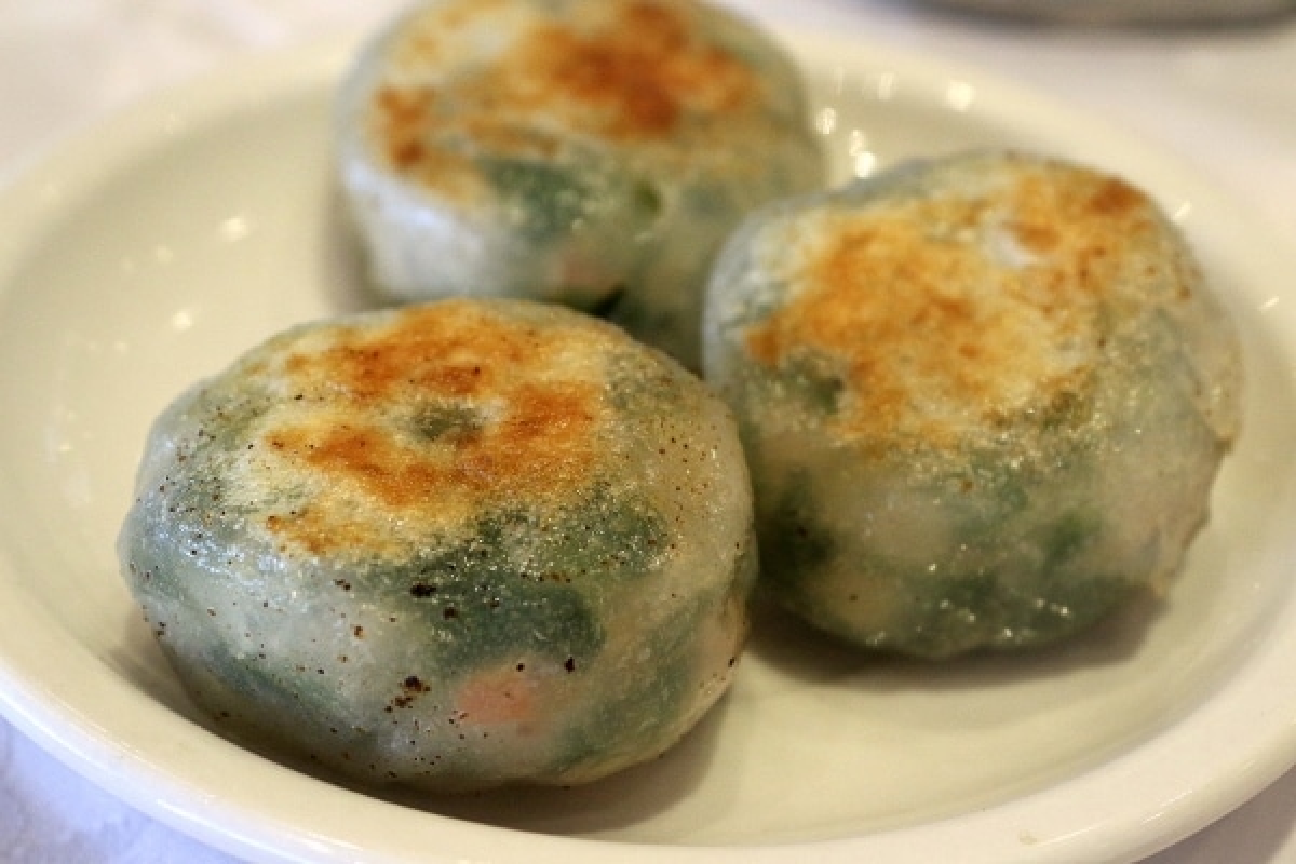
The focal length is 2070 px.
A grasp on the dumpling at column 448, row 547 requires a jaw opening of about 5.4 cm.
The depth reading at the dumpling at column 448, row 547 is 17.3 cm.
